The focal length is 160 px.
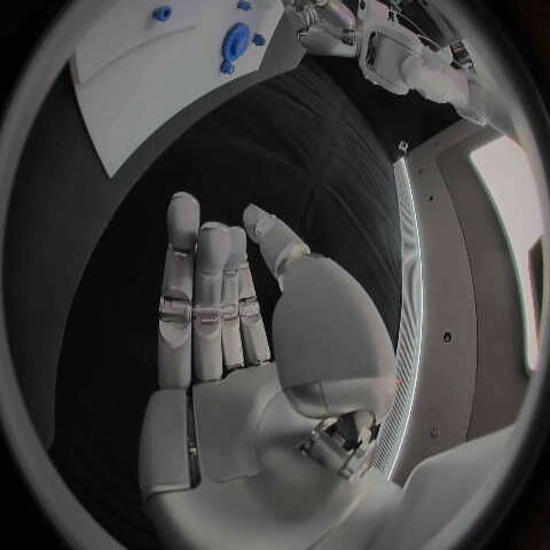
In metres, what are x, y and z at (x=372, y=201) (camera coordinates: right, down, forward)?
(1.012, -0.583, 1.264)

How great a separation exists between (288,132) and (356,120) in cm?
164.8

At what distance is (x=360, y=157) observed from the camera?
1329 millimetres

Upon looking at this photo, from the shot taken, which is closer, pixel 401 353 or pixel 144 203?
pixel 144 203

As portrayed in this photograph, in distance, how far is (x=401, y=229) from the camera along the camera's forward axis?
1605 millimetres

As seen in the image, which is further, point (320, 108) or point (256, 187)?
point (320, 108)

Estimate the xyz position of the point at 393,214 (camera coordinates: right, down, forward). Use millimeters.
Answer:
(1531, -596, 1506)

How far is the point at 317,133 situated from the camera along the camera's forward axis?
1.04 metres

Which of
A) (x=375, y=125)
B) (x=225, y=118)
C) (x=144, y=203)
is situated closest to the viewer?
(x=144, y=203)

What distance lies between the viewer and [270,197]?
0.74 meters

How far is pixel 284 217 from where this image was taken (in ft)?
2.49

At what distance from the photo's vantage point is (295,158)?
869 millimetres

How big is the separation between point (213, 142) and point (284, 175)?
1.357 feet

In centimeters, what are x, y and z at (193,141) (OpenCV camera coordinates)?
(-38.2, -52.7, 59.7)

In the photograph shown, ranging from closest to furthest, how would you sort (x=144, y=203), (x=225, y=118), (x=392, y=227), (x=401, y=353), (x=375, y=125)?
(x=144, y=203), (x=225, y=118), (x=401, y=353), (x=392, y=227), (x=375, y=125)

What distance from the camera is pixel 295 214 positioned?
2.594ft

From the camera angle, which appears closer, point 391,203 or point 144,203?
point 144,203

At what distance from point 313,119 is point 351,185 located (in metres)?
0.57

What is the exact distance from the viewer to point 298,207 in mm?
810

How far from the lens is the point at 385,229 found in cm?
129.9

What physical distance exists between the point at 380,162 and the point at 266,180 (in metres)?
2.09

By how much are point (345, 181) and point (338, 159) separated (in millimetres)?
180

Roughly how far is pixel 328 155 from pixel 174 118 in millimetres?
1202
